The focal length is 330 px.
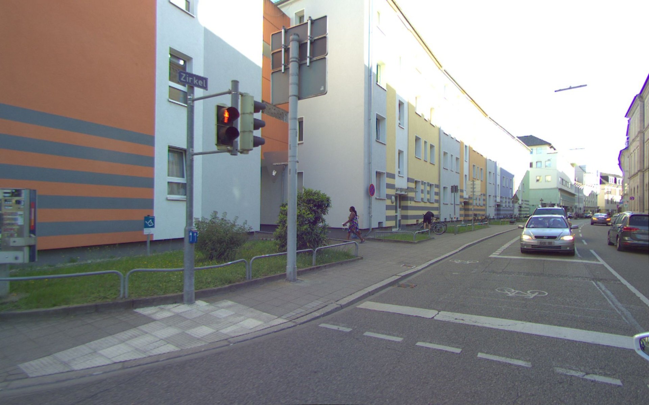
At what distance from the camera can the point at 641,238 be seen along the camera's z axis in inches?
499

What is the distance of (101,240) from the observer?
321 inches

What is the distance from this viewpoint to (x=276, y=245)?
9.52m

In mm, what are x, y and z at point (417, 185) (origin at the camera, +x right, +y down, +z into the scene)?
(6142, -1261, 22455)

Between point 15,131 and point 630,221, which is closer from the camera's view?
point 15,131

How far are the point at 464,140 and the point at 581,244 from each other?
64.7 ft

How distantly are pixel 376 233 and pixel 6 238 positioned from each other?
1416 cm

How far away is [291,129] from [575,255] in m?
10.4

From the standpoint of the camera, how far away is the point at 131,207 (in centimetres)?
879

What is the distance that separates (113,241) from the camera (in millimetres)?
8415

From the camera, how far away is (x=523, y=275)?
7.90 m

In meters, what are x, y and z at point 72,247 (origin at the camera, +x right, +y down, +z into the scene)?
(-5.93, 0.96, 7.76)

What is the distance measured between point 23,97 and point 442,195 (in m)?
26.6

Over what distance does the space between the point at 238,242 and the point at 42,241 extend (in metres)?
4.06

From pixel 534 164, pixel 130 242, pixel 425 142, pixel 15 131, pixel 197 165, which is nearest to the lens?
pixel 15 131

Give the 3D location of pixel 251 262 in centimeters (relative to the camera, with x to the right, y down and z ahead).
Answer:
(-171, 125, 756)

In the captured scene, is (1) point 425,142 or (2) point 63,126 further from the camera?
(1) point 425,142

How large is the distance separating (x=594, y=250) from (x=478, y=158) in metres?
26.4

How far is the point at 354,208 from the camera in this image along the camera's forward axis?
568 inches

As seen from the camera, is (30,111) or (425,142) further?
(425,142)

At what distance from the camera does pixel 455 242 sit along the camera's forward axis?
49.2 feet

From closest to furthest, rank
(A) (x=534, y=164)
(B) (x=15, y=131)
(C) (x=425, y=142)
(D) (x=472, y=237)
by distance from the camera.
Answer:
(B) (x=15, y=131) < (D) (x=472, y=237) < (C) (x=425, y=142) < (A) (x=534, y=164)

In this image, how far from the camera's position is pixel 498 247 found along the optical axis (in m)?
13.8
